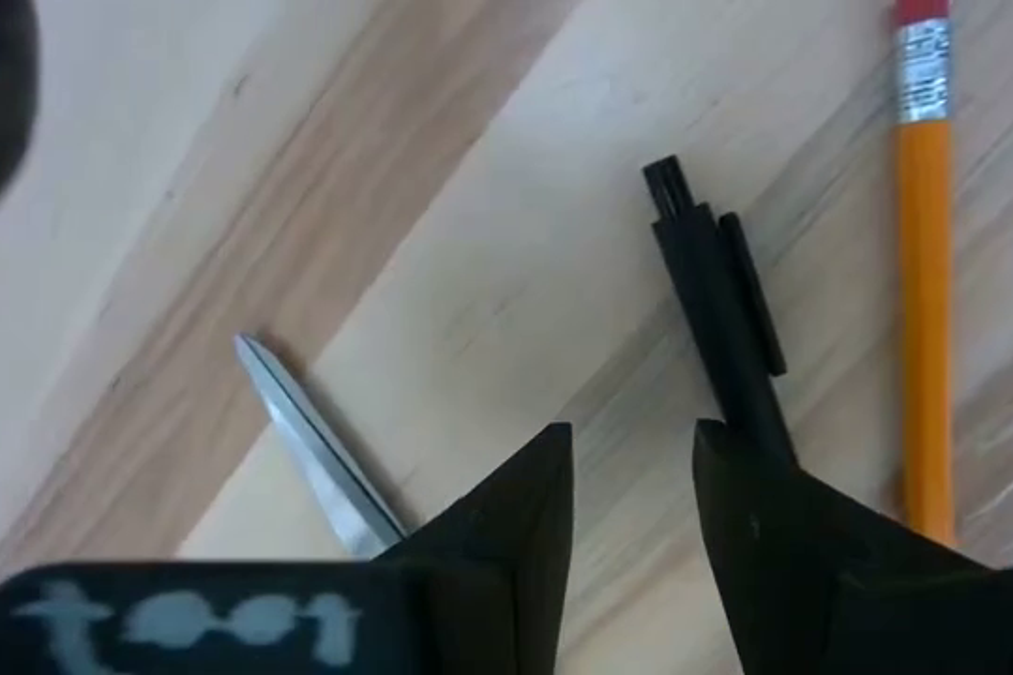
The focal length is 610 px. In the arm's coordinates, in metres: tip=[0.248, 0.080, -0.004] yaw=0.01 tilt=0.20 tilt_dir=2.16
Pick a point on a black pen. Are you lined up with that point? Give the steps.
Black pen: at (721, 308)
Going straight down, the gripper lands at: (640, 443)
Offset right in the image: about 0.013 m
Offset up in the image: about 0.026 m
Image right, in the arm's axes = (cos(yaw), sin(yaw)) = (cos(0.01), sin(0.01)) = (1.000, 0.010)
Image up, in the arm's axes = (-sin(yaw), cos(yaw)) = (-0.010, 1.000)
Move = offset right * image right + offset up * image up = 0.013 * (1.000, 0.010) + 0.026 * (-0.010, 1.000) = (0.013, 0.026) m
Target = tip + move = (0.248, 0.080) + (0.013, 0.026) = (0.261, 0.106) m
Distance to move = sqrt(0.013^2 + 0.026^2) = 0.029 m
Lined up (within 0.02 m)? 0.029 >= 0.02, so no
